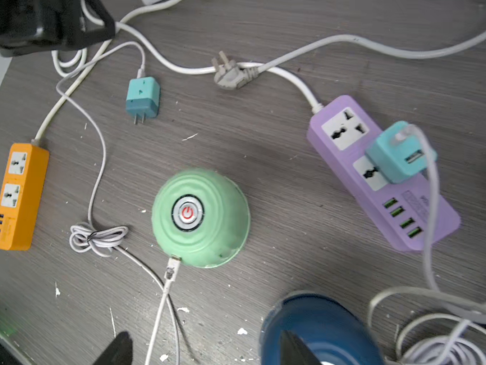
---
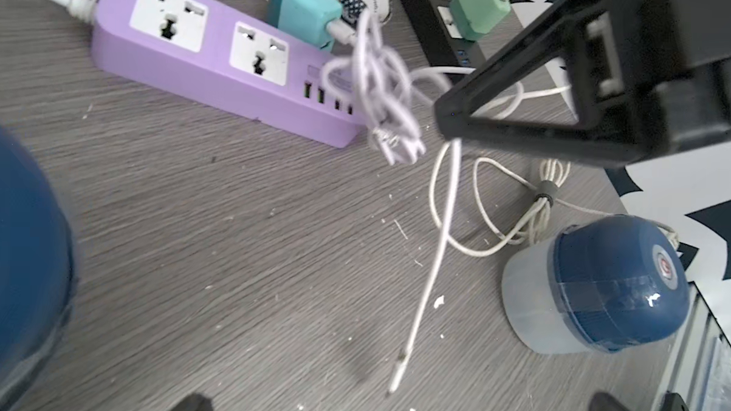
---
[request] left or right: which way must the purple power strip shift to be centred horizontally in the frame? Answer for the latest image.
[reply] right
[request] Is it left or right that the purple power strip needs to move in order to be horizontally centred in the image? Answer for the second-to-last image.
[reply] left
